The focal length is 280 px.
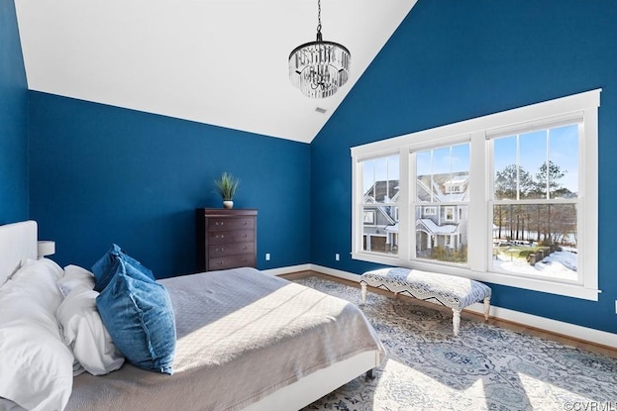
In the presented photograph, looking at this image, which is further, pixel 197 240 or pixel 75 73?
pixel 197 240

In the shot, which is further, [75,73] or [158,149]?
[158,149]

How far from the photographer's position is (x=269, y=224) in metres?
5.12

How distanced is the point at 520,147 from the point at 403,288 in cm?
199

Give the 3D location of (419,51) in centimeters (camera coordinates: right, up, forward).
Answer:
(149, 208, 383)

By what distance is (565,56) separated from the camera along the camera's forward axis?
2.69 m

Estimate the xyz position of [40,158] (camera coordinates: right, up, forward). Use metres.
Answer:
(-3.11, 0.54, 3.28)

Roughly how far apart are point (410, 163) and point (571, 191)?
5.67 feet

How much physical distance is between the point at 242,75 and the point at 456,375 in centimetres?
409

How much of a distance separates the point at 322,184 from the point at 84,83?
3.69m

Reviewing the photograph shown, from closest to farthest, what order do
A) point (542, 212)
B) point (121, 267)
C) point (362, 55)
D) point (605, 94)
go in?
point (121, 267), point (605, 94), point (542, 212), point (362, 55)

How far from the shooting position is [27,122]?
10.3ft

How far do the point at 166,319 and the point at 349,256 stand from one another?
12.4 ft

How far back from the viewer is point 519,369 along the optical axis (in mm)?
2104

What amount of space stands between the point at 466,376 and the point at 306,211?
3.91 meters

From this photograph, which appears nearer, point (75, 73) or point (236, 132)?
point (75, 73)

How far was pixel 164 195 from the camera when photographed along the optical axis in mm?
4091

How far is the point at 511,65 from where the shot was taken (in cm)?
301

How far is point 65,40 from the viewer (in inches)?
115

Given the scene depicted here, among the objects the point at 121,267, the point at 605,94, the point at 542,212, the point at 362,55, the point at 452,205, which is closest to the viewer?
the point at 121,267

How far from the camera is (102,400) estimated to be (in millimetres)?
1017

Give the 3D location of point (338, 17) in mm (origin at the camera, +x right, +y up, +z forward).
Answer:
(370, 2342, 3546)

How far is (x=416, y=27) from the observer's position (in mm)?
3857
